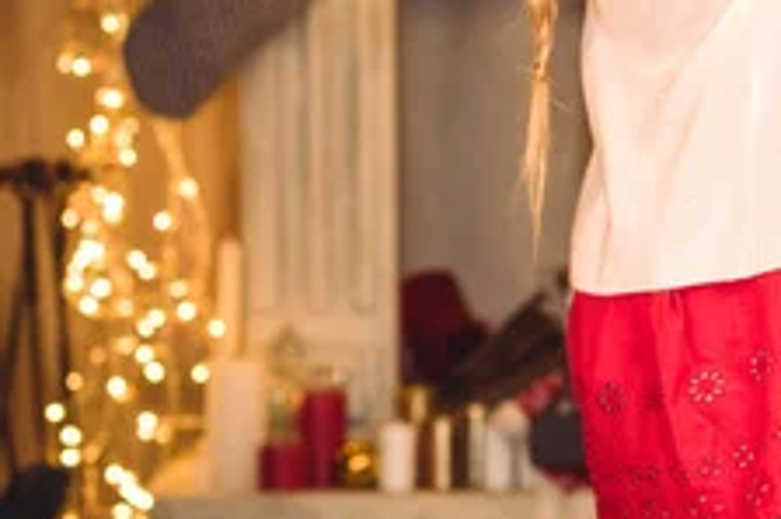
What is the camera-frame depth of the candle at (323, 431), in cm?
575.4
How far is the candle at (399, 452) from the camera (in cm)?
568.0
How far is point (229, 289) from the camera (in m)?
5.879
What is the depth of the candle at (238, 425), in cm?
569.1
